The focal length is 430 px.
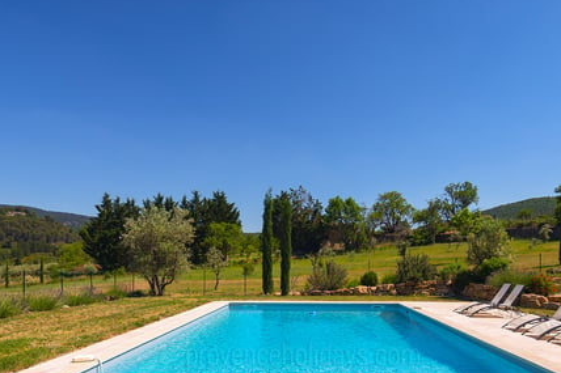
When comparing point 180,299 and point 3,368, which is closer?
point 3,368

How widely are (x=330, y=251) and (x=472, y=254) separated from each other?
1534 centimetres

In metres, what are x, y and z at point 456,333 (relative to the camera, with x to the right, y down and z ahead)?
(3.76, 3.14, 8.67)

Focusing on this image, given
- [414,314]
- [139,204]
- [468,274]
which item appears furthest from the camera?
[139,204]

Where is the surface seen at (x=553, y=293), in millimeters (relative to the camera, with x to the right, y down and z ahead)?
(8259, 3264, 12265)

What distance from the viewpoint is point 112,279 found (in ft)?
98.5

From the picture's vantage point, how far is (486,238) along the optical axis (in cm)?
1725

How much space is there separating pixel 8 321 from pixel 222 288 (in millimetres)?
11807

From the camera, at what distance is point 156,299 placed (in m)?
16.7

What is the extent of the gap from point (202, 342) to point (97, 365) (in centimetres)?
320

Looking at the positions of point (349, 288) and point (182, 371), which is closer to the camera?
point (182, 371)

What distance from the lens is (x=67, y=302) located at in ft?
46.3

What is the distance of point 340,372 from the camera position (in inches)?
254

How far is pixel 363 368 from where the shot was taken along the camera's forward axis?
263 inches

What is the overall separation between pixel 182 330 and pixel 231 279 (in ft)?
55.6

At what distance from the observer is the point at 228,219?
54.8 metres

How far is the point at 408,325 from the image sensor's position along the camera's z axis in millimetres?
11064

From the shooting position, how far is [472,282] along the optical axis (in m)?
15.3

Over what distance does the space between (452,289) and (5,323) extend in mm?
14506

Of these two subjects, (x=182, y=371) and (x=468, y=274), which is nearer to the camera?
(x=182, y=371)

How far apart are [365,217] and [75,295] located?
2243 inches

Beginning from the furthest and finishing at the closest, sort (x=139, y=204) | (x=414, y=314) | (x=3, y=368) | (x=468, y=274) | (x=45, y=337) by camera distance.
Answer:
(x=139, y=204) → (x=468, y=274) → (x=414, y=314) → (x=45, y=337) → (x=3, y=368)

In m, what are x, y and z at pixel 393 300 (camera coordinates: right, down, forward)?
(4.16, 4.19, 15.09)
